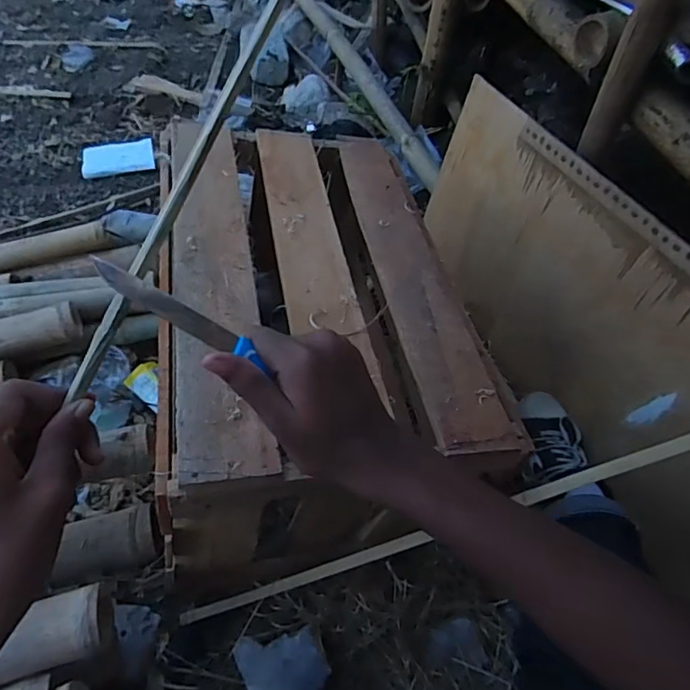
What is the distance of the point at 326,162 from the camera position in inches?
35.56

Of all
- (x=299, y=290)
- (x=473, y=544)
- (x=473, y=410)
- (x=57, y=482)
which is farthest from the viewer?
(x=299, y=290)

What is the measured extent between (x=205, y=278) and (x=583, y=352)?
1.818 feet

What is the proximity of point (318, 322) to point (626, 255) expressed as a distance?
1.395 feet

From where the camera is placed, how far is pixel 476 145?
0.936 meters

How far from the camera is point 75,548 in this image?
72.2cm

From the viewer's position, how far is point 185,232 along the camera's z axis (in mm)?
607

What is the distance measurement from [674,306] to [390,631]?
548 mm

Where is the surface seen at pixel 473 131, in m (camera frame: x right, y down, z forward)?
(0.234, -0.388, 0.940)

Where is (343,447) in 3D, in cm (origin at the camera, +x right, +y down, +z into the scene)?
(-0.1, 6.0, 30.5)

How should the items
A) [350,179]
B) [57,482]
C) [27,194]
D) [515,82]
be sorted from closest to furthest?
[57,482], [350,179], [27,194], [515,82]

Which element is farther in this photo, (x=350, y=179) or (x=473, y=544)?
(x=350, y=179)

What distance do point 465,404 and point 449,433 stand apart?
0.043 m

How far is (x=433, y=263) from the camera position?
68.2cm

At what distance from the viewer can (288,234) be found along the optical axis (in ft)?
2.163

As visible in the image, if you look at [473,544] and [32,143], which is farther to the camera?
[32,143]

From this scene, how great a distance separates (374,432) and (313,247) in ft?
1.237

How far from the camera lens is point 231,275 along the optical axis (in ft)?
1.924

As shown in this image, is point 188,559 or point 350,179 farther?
point 350,179

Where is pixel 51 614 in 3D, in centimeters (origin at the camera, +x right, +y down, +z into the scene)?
(-30.3, 27.8, 53.4)

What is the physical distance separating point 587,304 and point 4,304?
3.140ft

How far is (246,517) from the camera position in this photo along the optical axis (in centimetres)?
54.4

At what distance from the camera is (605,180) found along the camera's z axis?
2.297 ft
